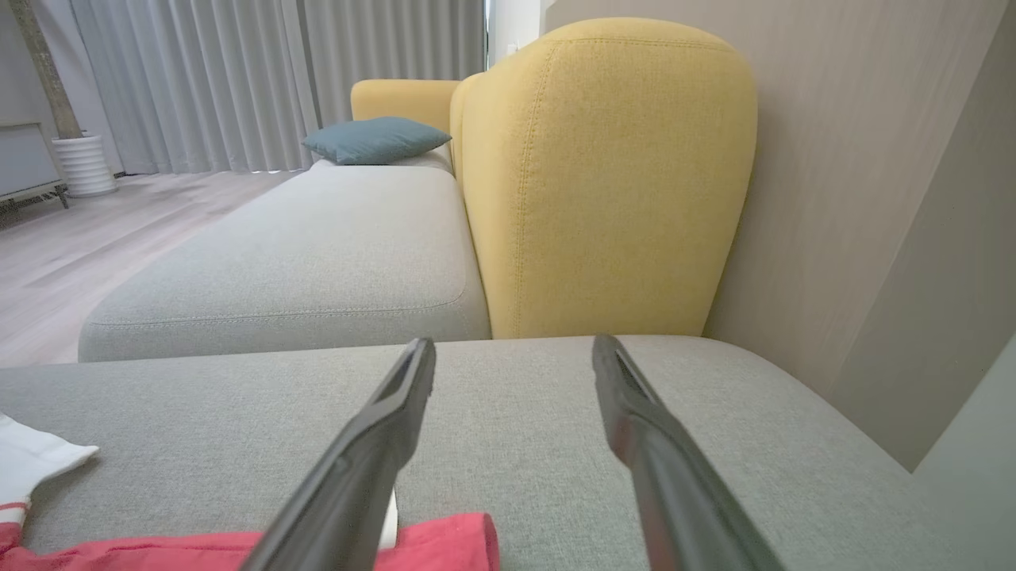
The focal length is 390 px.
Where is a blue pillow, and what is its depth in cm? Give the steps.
Position in the image: (375, 141)
Opposite edges: (312, 150), (443, 132)
Apparent size = √((443 − 312)² + (150 − 132)²) = 132 px
Real size ≈ 52.6 cm
Distance from the camera = focal length × real size / apparent size = 390 × 52.6 / 132 = 155.4 cm
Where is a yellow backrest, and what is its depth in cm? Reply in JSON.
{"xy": [605, 121], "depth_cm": 40.2}
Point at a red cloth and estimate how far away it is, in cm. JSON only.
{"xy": [449, 544], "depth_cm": 18.5}
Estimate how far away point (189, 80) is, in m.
2.862
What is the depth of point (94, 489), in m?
0.223
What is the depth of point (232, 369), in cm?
35.3
